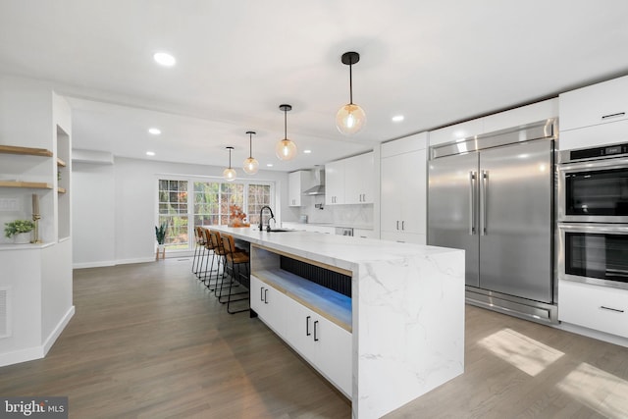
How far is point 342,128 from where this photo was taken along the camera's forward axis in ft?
7.47

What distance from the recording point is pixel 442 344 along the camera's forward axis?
6.23ft

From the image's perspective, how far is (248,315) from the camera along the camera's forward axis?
10.5ft

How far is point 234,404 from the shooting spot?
1741mm

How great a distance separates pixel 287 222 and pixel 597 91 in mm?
6748

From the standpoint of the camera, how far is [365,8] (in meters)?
1.72

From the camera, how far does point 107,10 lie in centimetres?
174

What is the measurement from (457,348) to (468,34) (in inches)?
88.3

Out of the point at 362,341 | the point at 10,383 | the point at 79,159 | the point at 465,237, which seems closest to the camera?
the point at 362,341

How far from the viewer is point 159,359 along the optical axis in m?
2.28

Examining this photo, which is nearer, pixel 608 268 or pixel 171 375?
pixel 171 375

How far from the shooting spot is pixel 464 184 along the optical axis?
3.73 metres

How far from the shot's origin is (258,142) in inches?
199

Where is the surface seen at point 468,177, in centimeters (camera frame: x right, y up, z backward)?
(204, 43, -370)

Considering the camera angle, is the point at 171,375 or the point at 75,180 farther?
the point at 75,180

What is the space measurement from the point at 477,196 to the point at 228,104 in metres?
3.30

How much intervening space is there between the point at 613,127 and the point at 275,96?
322 cm

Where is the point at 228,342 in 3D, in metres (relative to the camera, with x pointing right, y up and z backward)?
(-0.78, -1.21, -2.55)

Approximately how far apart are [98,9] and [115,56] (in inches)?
23.3

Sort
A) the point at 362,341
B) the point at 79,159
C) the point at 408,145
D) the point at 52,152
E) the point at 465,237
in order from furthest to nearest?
the point at 79,159
the point at 408,145
the point at 465,237
the point at 52,152
the point at 362,341

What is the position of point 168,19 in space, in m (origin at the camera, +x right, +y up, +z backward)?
(-0.95, 1.24, -1.82)

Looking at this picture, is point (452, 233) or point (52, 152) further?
point (452, 233)

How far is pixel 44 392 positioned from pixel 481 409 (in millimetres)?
2826
